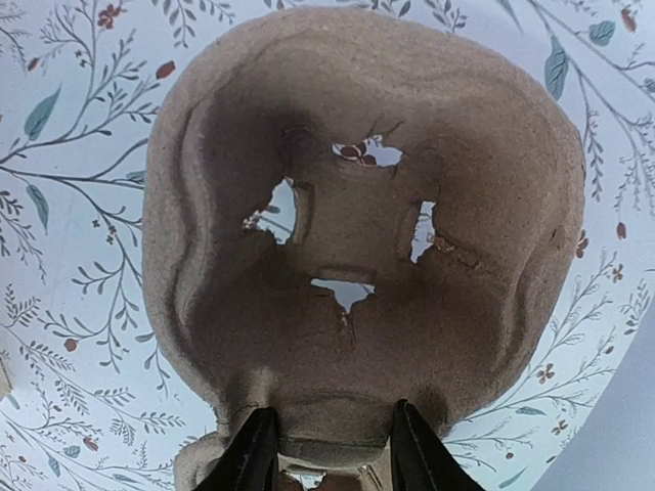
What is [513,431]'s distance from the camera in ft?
0.592

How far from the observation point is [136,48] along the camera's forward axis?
12.3 cm

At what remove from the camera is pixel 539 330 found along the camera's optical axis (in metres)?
0.081

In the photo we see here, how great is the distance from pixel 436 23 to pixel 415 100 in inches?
3.64

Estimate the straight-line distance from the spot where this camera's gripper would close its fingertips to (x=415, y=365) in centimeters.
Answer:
2.9

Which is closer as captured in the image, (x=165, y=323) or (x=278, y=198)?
(x=165, y=323)

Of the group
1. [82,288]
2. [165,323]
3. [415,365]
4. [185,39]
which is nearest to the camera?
[165,323]

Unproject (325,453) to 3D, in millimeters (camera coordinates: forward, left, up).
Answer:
(89, 1, -61)

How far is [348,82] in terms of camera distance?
0.236 feet

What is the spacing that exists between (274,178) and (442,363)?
0.272 feet

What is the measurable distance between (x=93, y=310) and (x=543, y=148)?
7.70 inches

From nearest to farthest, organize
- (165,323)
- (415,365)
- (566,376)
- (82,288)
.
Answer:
(165,323) < (415,365) < (82,288) < (566,376)

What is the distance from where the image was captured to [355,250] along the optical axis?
0.140 m

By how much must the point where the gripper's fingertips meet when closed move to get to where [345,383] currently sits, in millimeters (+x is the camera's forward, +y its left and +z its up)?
(0, -3, 13)

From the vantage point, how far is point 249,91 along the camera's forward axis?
0.237ft

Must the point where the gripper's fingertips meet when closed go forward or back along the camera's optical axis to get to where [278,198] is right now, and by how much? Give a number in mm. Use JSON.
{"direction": "forward", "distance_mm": 48}

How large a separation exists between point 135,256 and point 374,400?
0.121 meters

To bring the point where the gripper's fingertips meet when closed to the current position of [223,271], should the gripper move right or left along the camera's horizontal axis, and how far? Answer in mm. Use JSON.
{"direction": "left", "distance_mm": 28}

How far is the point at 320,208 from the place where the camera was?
136 millimetres

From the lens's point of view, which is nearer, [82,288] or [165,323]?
[165,323]

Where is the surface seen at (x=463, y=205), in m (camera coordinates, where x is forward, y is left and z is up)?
(0.102, -0.041, 0.012)

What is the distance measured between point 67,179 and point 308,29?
0.468 ft

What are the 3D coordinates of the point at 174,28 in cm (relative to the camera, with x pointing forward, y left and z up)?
(12.3, 6.8, 9.4)

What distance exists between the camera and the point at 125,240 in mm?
142

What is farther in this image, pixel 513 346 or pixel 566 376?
pixel 566 376

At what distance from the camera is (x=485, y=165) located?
8.6 centimetres

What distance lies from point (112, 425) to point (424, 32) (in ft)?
0.783
